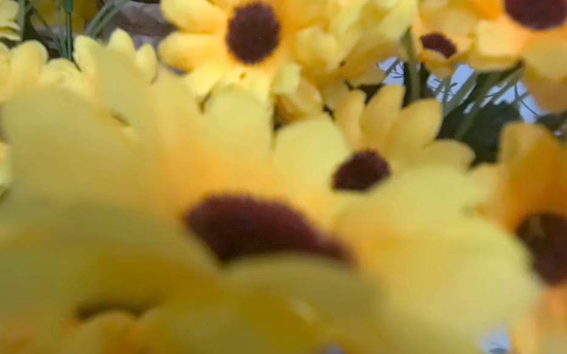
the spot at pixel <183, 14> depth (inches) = 3
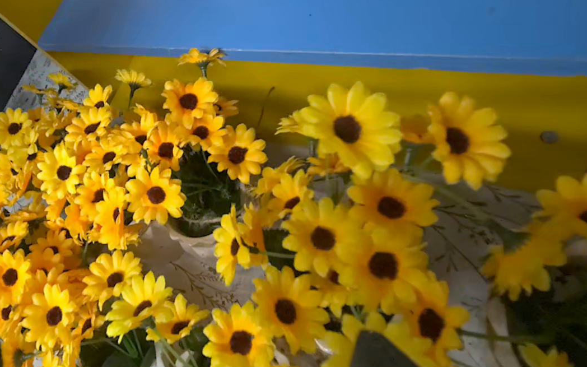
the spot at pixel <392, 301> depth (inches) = 7
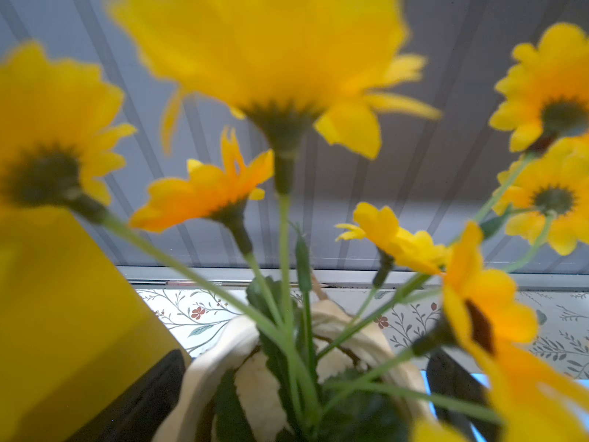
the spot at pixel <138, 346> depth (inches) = 4
